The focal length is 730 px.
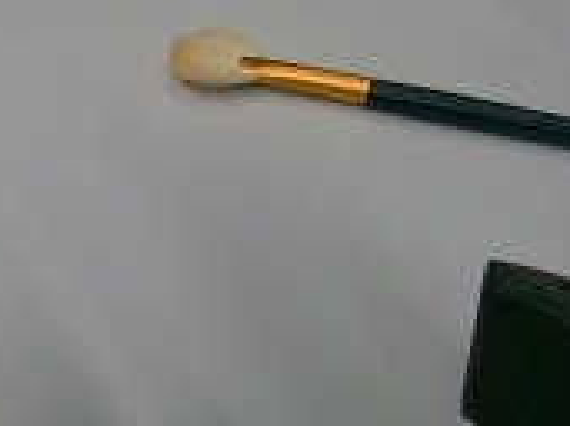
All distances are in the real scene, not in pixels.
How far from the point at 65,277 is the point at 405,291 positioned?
7.7 centimetres

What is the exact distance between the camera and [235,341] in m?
0.158

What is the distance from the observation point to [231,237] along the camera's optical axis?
0.175 meters

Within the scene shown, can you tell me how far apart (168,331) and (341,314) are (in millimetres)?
38

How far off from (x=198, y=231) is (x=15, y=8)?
10.7 centimetres

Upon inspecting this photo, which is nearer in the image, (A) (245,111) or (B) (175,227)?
(B) (175,227)

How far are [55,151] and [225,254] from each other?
0.181 ft

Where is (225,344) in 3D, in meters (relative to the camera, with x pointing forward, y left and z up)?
(0.157, 0.013, -0.028)

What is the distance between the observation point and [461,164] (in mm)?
197

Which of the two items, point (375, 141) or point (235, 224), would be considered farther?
point (375, 141)

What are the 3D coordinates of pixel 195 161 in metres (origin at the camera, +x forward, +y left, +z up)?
(0.188, 0.024, 0.013)

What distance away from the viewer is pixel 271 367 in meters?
0.155

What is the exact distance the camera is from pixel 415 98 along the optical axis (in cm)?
20.4

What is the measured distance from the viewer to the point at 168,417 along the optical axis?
145 millimetres

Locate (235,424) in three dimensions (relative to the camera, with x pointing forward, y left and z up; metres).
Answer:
(0.146, 0.010, -0.043)

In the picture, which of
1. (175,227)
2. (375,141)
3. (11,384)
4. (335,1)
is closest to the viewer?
(11,384)

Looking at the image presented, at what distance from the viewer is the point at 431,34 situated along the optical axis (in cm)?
22.9

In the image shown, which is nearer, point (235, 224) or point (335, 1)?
point (235, 224)

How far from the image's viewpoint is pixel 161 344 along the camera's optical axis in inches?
6.09

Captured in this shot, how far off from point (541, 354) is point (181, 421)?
0.078 meters

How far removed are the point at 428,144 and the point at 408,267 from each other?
1.59 inches

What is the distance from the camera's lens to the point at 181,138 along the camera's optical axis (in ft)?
0.635

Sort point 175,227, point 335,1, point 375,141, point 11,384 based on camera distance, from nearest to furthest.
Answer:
point 11,384
point 175,227
point 375,141
point 335,1
